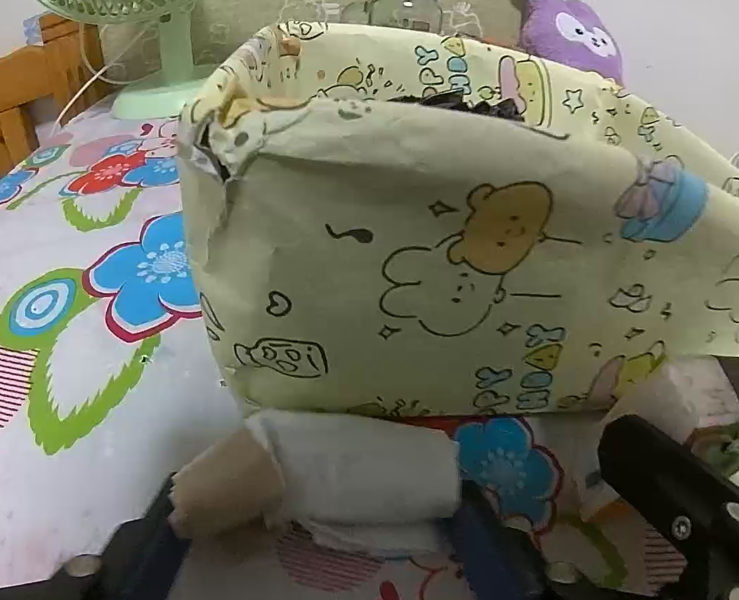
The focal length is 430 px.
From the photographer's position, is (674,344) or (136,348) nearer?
(674,344)

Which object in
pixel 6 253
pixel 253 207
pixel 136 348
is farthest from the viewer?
pixel 6 253

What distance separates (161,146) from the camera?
300 mm

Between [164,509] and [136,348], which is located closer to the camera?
[164,509]

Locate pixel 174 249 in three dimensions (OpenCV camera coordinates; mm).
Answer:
(-95, -27, 197)

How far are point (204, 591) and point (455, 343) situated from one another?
0.094 m

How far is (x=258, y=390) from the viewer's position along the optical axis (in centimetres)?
11.6

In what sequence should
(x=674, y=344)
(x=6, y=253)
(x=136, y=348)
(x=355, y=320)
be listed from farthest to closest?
(x=6, y=253), (x=136, y=348), (x=674, y=344), (x=355, y=320)

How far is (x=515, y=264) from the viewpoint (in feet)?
0.297

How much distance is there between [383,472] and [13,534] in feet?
0.395

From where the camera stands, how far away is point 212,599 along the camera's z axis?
8.8cm

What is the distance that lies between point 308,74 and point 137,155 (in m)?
0.177

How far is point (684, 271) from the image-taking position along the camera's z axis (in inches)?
3.74

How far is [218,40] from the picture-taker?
47.2 cm

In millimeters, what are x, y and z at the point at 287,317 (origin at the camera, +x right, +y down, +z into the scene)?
(-17, 4, 91)

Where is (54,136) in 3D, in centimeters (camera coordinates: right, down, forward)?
(-32.0, -19.0, 34.5)

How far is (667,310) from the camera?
0.106 metres

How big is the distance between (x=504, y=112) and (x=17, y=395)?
0.702 ft

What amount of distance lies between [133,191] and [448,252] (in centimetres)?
23.5

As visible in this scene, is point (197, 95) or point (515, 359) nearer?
point (197, 95)

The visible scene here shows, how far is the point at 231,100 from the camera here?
0.216ft

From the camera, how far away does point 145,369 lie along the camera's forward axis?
14.3 cm

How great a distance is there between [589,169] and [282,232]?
60mm
